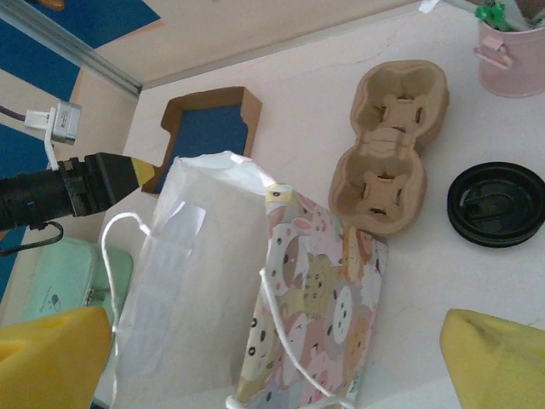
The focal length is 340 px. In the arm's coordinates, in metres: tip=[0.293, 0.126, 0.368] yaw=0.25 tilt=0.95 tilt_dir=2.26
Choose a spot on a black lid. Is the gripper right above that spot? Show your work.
Black lid: pixel (496, 199)
Going straight down, the gripper lands at: (433, 328)
Error right in the image: about 0.086 m
Error up in the image: about 0.131 m
Image right, in the arm's axes = (cos(yaw), sin(yaw)) = (cos(0.25), sin(0.25)) = (0.969, 0.247)
Image up, in the arm's axes = (-sin(yaw), cos(yaw)) = (-0.247, 0.969)
Move = error right * image right + error up * image up = 0.086 * (0.969, 0.247) + 0.131 * (-0.247, 0.969) = (0.051, 0.148) m
Target = tip + move = (0.293, 0.126) + (0.051, 0.148) = (0.344, 0.274) m
Length of the move = sqrt(0.051^2 + 0.148^2) = 0.157 m
Lined up (within 0.02 m)? 0.157 >= 0.02, so no
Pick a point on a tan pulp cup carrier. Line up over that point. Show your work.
Tan pulp cup carrier: pixel (377, 191)
Going straight down, the gripper lands at: (433, 328)
Error right in the image: about -0.038 m
Error up in the image: about 0.166 m
Image right, in the arm's axes = (cos(yaw), sin(yaw)) = (cos(0.25), sin(0.25)) = (0.969, 0.247)
Image up, in the arm's axes = (-sin(yaw), cos(yaw)) = (-0.247, 0.969)
Move = error right * image right + error up * image up = -0.038 * (0.969, 0.247) + 0.166 * (-0.247, 0.969) = (-0.078, 0.151) m
Target = tip + move = (0.293, 0.126) + (-0.078, 0.151) = (0.215, 0.277) m
Length of the move = sqrt((-0.078)^2 + 0.151^2) = 0.170 m
Lined up to begin with (within 0.02 m)? 0.170 >= 0.02, so no
